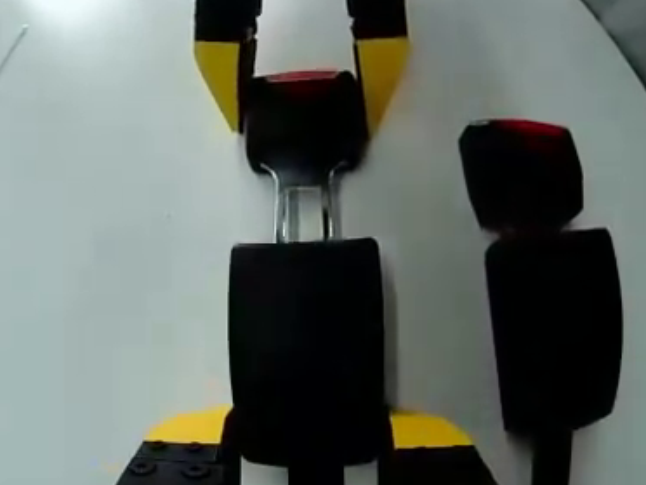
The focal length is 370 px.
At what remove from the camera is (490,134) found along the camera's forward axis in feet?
0.44

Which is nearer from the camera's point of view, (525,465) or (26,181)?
(525,465)

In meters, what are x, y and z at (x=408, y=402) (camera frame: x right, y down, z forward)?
(0.031, 0.058, 0.122)

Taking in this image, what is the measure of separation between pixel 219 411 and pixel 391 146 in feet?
0.41

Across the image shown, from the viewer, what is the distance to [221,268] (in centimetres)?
14.1

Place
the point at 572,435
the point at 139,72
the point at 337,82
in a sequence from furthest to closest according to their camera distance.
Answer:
1. the point at 139,72
2. the point at 337,82
3. the point at 572,435

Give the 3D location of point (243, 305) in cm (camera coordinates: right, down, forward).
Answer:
(-2.3, 1.9, 10.6)

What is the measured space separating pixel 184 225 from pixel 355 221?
7.1 centimetres

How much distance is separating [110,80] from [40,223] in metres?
0.10

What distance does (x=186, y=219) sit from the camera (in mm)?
150

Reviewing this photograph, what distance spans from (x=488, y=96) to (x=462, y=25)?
6.3 centimetres

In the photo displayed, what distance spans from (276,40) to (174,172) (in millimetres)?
98

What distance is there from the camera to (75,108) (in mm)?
180

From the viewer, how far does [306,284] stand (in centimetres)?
10.7

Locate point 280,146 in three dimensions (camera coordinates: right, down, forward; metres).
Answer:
(-0.017, -0.039, 0.147)

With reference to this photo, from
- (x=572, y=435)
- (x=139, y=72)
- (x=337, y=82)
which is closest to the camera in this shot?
(x=572, y=435)

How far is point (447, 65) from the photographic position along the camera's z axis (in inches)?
6.94

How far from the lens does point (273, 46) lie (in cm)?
18.5

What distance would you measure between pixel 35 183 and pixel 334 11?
0.683ft

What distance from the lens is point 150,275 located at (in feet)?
0.46

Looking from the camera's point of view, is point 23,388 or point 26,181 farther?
point 26,181

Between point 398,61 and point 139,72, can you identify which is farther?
point 139,72

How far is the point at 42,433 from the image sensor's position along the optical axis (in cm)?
11.6
